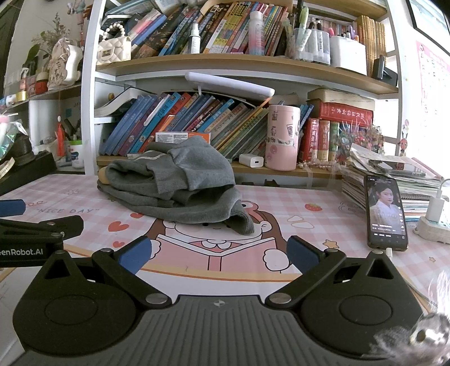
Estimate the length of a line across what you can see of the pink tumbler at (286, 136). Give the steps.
Physical size ≈ 8.3 cm
Endpoints: (266, 135), (299, 138)
Size in the image = √((299 - 266)² + (138 - 135)²) = 33 px
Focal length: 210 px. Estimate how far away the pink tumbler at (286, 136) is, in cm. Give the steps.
Depth = focal length × physical size / size in the image = 210 × 8.3 / 33 = 52.8 cm
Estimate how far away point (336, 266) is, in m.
0.068
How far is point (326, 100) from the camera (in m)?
0.513
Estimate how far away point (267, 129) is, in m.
0.518
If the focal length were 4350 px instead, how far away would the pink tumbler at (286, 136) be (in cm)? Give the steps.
Depth = focal length × physical size / size in the image = 4350 × 8.3 / 33 = 1094.1 cm
